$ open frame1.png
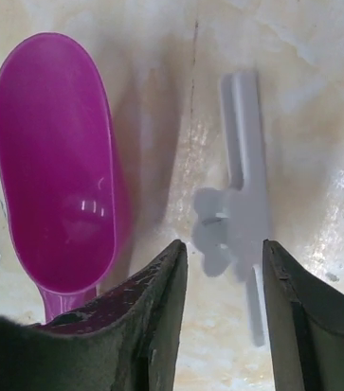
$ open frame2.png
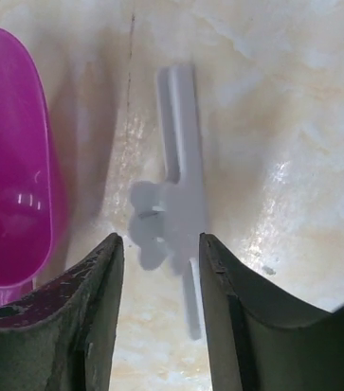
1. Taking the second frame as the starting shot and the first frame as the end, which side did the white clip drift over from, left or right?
left
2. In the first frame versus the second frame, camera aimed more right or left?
left
